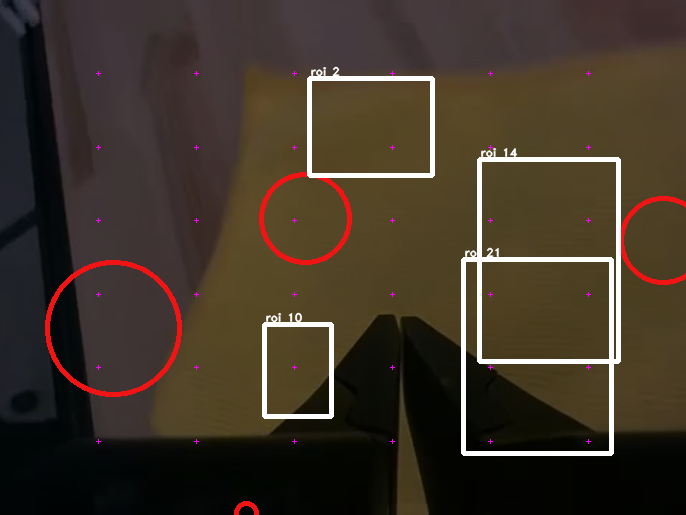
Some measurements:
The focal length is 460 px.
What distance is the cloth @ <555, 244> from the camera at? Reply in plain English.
138 mm from the camera.

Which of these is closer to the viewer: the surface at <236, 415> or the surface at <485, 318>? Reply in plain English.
The surface at <485, 318> is closer.

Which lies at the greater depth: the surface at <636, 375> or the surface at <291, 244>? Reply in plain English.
Looks like the surface at <291, 244>.

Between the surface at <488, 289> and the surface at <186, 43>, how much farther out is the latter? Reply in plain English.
85 mm.

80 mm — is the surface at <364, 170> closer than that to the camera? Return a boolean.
false

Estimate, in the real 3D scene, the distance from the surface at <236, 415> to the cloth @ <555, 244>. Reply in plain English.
My estimate is 125 mm.

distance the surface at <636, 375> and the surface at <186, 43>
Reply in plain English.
Roughly 233 mm.

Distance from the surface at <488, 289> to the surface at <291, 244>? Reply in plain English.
Straight line: 74 mm.

